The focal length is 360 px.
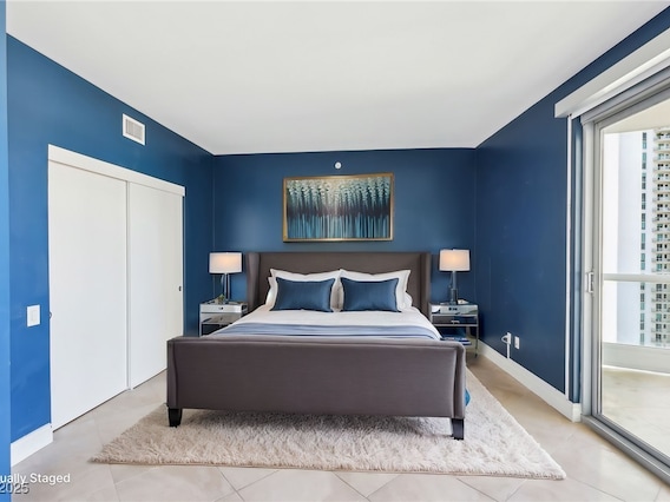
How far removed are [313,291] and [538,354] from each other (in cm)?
223

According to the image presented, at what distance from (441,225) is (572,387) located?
8.11 feet

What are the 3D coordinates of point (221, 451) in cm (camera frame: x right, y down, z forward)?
(-71, 126, 227)

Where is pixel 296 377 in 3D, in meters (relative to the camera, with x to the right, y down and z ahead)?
(-0.26, 0.85, 2.43)

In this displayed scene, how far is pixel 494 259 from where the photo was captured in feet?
13.4

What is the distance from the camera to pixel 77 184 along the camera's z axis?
2.76 m

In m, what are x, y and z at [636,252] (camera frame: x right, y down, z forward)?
(2.11, 0.01, 2.50)

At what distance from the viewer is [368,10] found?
6.29 ft

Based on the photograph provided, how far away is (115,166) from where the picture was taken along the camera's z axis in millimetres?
3071

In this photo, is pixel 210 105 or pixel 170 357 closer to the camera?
pixel 170 357

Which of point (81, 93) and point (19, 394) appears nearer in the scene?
point (19, 394)

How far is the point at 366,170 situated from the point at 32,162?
135 inches

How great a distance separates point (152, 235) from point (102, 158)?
0.94 meters

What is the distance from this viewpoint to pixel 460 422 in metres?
2.38

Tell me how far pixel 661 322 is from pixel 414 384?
70.0 inches

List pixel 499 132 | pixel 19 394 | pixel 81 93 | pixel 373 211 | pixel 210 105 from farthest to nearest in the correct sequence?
pixel 373 211 → pixel 499 132 → pixel 210 105 → pixel 81 93 → pixel 19 394

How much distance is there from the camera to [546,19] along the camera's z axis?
1.98 m

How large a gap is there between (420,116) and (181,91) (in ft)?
7.16

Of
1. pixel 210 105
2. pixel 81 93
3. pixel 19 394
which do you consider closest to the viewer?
pixel 19 394

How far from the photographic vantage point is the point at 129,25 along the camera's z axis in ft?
6.76

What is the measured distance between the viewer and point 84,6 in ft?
6.24

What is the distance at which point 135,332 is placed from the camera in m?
3.44

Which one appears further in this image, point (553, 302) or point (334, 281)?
point (334, 281)
